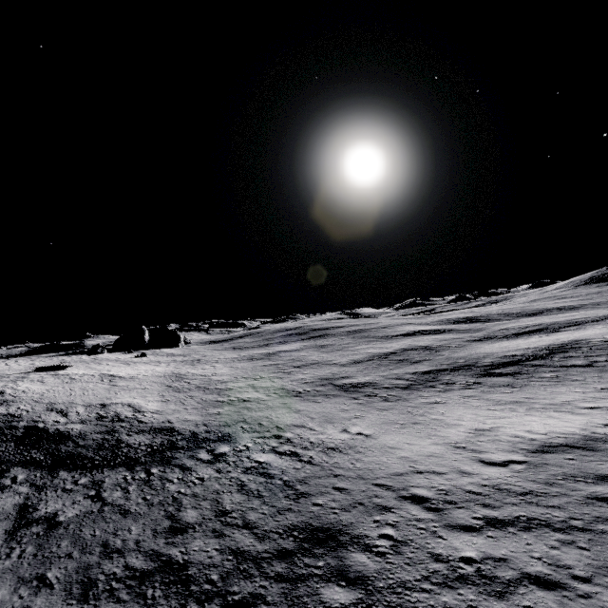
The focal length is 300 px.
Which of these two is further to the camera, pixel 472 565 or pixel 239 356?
pixel 239 356

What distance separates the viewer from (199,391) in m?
35.8

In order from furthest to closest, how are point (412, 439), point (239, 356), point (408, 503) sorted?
point (239, 356)
point (412, 439)
point (408, 503)

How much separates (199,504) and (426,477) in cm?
1093

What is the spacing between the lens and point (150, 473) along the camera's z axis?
18.4 m

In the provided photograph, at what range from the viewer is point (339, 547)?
1091cm

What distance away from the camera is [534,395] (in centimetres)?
2259

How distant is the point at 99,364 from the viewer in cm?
5625

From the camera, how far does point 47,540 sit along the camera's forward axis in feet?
44.8

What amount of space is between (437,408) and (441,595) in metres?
15.8

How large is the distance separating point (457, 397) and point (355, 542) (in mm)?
17673

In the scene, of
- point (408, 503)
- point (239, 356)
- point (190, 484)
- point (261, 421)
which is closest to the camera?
point (408, 503)

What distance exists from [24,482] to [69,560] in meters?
9.76

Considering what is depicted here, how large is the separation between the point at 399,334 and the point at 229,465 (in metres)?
56.9

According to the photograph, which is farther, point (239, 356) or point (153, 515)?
point (239, 356)

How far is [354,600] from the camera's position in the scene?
8.83 m

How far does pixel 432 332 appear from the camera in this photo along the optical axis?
2584 inches

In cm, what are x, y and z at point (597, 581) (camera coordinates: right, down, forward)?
(789, 748, 818)

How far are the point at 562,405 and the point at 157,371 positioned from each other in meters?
51.1

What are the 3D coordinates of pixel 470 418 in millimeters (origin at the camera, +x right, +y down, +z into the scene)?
(11183, 7678, 20391)

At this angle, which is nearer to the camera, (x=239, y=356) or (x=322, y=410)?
(x=322, y=410)

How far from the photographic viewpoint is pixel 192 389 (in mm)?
37250

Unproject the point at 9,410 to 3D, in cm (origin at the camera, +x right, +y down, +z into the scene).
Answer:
(-2713, 986, 2805)
